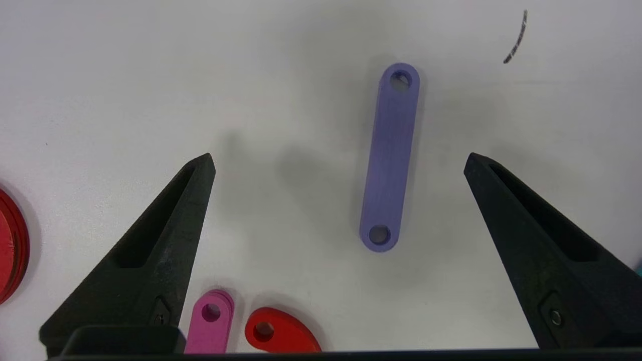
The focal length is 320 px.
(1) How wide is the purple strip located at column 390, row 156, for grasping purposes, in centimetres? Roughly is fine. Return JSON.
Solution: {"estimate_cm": 2}
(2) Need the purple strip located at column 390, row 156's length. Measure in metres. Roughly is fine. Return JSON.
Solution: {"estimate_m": 0.09}
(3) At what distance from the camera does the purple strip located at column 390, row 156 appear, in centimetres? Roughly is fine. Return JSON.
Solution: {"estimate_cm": 15}
